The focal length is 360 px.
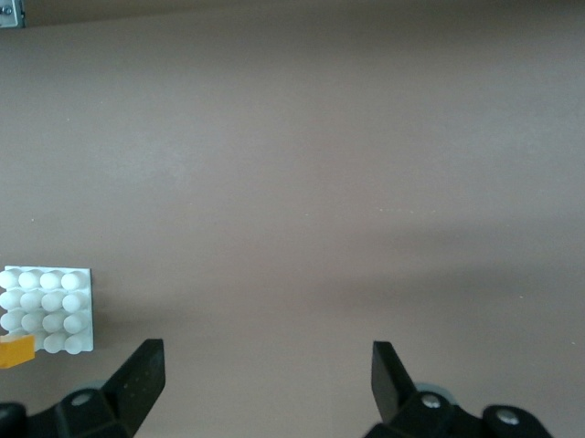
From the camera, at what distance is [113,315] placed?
528 millimetres

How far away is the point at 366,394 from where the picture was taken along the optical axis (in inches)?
20.42

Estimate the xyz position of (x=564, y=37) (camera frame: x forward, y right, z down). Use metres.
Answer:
(0.459, 0.352, -0.239)

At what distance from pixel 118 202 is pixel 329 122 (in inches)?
12.74

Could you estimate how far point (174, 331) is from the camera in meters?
0.53

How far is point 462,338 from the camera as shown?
1.651 ft

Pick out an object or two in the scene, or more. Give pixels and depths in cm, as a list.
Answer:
- yellow block [14,350]: 38.2 cm

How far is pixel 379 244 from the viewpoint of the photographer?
497mm

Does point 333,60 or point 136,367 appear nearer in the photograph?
point 136,367

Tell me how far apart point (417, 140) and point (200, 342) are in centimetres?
42.6

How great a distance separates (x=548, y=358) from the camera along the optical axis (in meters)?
0.50

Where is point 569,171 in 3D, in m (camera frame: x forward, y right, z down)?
(0.474, 0.371, -0.067)

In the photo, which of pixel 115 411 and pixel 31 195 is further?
pixel 31 195

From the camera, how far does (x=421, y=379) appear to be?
0.51 m

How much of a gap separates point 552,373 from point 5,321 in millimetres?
792

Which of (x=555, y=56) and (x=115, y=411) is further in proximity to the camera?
(x=555, y=56)

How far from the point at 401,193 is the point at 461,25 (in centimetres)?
23.5

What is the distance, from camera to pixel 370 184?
491mm
